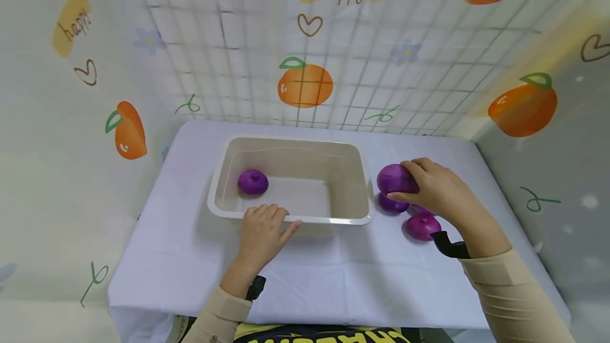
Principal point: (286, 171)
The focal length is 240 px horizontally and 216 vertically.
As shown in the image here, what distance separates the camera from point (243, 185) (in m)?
0.625

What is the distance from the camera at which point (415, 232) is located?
57.1cm

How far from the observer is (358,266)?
552 millimetres

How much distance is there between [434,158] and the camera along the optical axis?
0.745 m

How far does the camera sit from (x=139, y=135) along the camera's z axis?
62.8cm

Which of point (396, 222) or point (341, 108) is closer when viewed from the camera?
point (396, 222)

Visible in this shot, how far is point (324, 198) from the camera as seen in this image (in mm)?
637

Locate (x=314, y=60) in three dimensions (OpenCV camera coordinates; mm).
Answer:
(70, -312, 596)

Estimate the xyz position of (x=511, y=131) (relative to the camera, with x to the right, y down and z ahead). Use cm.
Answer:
(65.4, -13.2, 68.7)

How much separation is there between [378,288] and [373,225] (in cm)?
15.8

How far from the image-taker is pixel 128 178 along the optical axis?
27.84 inches

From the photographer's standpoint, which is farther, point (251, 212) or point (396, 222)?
point (396, 222)

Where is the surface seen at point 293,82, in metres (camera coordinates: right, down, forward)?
(0.018, -0.277, 0.658)

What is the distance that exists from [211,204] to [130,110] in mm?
367

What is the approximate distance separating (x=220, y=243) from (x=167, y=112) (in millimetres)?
537

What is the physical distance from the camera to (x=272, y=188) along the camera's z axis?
0.642 m

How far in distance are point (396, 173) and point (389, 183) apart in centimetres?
2.3

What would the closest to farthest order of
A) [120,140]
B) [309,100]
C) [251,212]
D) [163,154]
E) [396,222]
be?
[251,212] < [120,140] < [396,222] < [309,100] < [163,154]

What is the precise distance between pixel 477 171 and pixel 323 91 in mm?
544

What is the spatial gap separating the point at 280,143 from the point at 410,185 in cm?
32.5

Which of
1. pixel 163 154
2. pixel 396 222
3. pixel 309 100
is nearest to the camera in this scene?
pixel 396 222

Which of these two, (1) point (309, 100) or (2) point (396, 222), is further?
(1) point (309, 100)

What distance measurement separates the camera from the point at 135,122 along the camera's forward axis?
60.3cm
